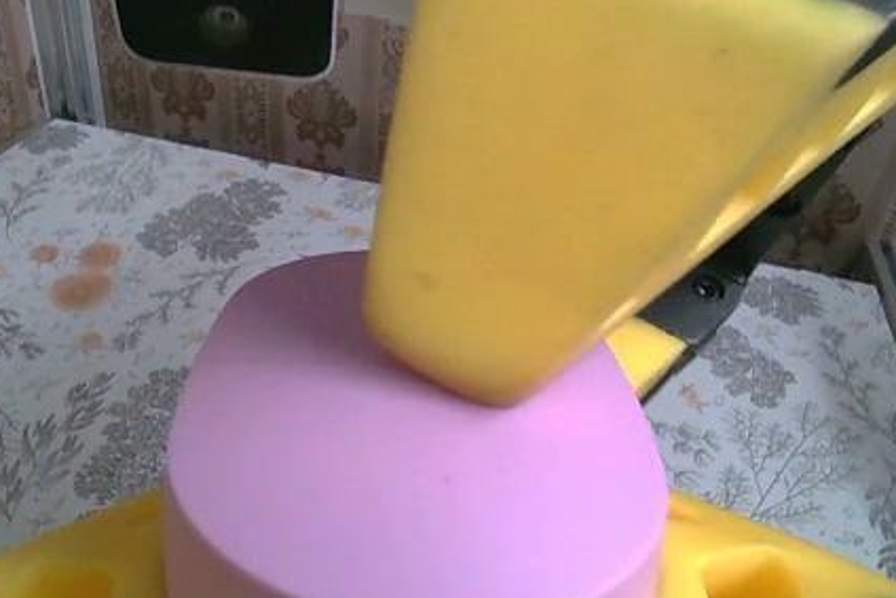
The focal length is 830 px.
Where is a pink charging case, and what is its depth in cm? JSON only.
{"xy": [394, 554], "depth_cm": 5.2}
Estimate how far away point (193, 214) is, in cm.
63.7
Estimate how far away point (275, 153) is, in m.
0.791
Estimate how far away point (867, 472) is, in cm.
45.5
